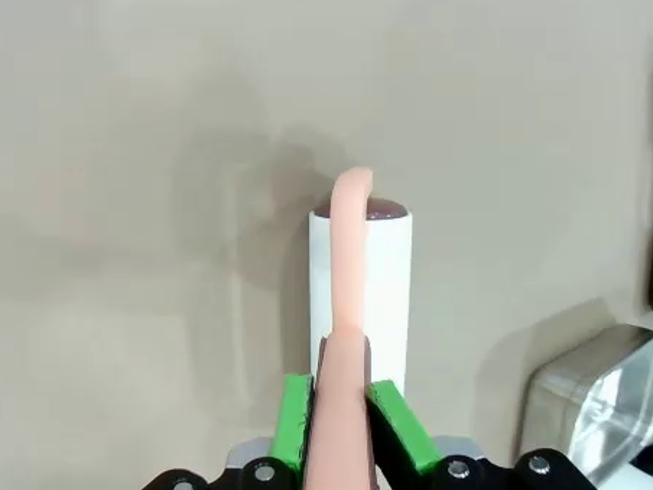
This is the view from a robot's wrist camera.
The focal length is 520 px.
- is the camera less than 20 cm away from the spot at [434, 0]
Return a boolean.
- false
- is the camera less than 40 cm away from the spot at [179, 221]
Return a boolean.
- true
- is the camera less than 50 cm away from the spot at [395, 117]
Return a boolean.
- true
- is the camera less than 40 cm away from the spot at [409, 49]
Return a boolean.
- true
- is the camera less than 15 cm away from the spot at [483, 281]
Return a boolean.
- false
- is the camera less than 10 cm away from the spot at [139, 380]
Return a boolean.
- false
